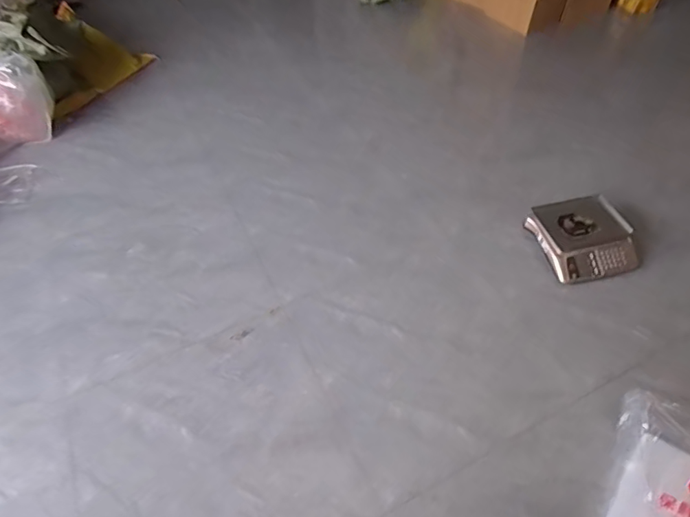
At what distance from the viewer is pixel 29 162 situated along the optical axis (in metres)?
2.139

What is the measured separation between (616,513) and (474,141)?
1608 millimetres

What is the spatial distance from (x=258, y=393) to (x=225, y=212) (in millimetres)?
820

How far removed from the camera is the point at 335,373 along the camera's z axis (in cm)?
148.4

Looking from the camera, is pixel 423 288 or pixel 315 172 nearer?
pixel 423 288

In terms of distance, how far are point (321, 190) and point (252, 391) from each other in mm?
894

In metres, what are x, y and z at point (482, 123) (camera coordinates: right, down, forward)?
(0.726, -0.715, 2.340)

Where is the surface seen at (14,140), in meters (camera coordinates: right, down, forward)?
(-1.593, -0.569, 2.131)

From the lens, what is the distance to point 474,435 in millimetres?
1373

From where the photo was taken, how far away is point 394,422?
1402 mm

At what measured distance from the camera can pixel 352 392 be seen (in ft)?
4.789

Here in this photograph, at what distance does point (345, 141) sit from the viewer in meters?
2.065

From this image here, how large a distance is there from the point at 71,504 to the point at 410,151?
1.782 metres

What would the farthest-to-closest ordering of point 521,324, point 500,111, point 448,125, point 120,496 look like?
point 500,111
point 448,125
point 521,324
point 120,496

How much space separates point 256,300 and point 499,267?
37.08 inches

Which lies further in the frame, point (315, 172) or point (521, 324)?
point (315, 172)

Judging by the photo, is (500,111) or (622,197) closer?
(622,197)

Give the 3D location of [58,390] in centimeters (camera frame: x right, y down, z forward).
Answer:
(-97.9, 45.2, 151.1)

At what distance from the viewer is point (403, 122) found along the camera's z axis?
2171 millimetres

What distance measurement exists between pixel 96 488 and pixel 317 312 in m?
0.843

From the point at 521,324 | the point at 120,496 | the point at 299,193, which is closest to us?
the point at 120,496

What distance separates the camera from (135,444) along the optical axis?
136.4 cm

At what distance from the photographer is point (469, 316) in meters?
1.627
